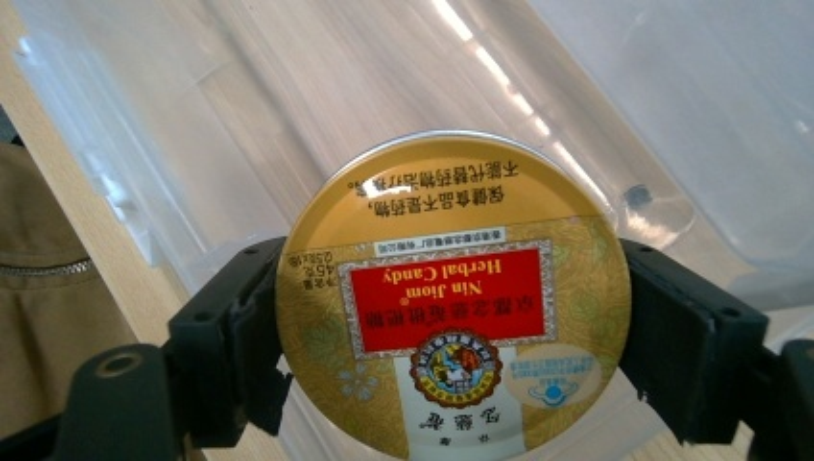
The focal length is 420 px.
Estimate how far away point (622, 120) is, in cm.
20.5
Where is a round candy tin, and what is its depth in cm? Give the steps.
Pixel: (454, 283)
Edge pixels: (277, 295), (628, 295)
Size in pixels = 628 - 277 = 351 px
Physical size ≈ 6.0 cm
Depth = focal length * physical size / size in pixels = 420 * 6.0 / 351 = 7.2 cm
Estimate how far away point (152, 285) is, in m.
0.220
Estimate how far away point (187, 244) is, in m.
0.119
